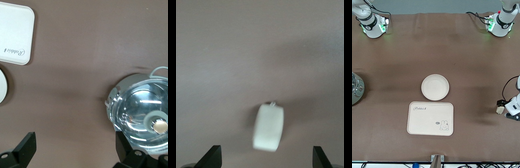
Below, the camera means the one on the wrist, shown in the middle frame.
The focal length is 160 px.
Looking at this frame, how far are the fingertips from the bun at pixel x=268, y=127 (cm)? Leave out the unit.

4.9

